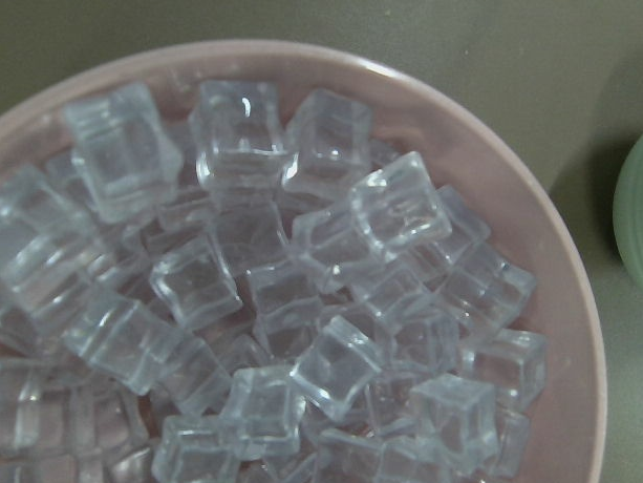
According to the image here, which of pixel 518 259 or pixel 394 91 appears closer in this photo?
pixel 394 91

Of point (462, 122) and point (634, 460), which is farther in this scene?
point (634, 460)

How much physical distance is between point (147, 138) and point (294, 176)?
43mm

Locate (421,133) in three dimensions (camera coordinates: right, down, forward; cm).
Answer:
(2.9, -3.1, 14.0)

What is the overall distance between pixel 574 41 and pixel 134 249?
0.263 m

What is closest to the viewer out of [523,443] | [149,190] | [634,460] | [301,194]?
[149,190]

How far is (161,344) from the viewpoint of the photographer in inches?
6.15

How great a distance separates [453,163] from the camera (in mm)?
144

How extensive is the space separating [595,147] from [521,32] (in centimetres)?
7.8

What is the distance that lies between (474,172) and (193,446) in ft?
0.413

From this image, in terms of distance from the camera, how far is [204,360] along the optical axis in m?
0.164

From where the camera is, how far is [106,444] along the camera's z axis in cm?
15.5

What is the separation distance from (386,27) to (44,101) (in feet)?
0.582

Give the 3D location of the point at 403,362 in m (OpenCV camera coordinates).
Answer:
(0.029, 0.043, 0.171)

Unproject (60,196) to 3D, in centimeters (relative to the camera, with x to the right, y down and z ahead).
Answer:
(-6.0, -1.0, 11.1)

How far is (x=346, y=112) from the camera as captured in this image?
5.33 inches

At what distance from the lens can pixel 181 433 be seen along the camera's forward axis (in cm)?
16.1

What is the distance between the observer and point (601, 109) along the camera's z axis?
0.278m

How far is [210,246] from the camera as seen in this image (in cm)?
14.9

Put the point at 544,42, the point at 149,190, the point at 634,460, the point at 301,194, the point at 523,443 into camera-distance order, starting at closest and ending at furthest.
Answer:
1. the point at 149,190
2. the point at 301,194
3. the point at 523,443
4. the point at 544,42
5. the point at 634,460

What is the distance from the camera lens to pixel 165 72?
0.110 meters

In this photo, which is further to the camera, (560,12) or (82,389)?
(560,12)
